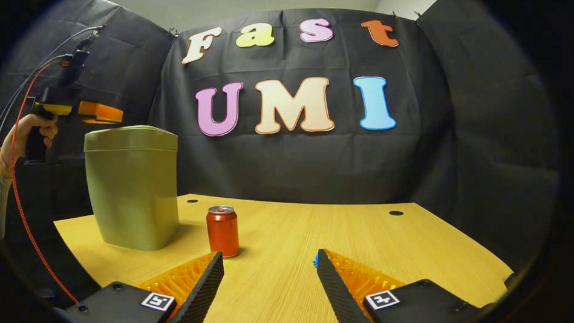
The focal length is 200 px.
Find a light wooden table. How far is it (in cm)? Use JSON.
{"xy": [429, 246], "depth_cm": 32.0}
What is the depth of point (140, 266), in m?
0.282
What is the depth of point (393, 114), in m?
0.677
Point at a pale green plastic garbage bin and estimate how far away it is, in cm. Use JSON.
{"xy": [131, 185], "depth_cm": 32.6}
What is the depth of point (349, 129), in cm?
75.4
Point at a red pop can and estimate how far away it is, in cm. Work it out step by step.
Pixel: (222, 231)
Edge pixels: (207, 232), (238, 230)
Apparent size = sqrt((238 - 207)^2 + (232 - 230)^2) = 31 px
True size: about 5.7 cm
Depth = focal length * true size / apparent size = 200 * 5.7 / 31 = 36.8 cm
